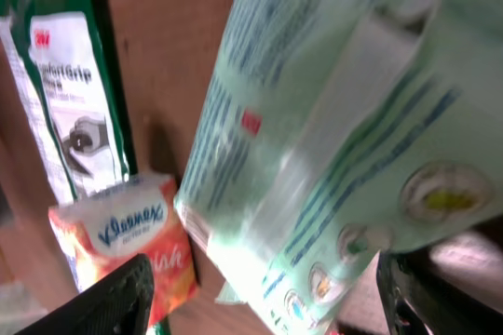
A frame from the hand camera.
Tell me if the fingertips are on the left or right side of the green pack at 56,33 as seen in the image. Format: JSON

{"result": "right"}

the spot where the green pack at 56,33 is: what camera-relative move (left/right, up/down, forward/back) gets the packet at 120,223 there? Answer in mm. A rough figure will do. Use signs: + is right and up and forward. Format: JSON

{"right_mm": -45, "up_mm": 93, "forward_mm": 24}

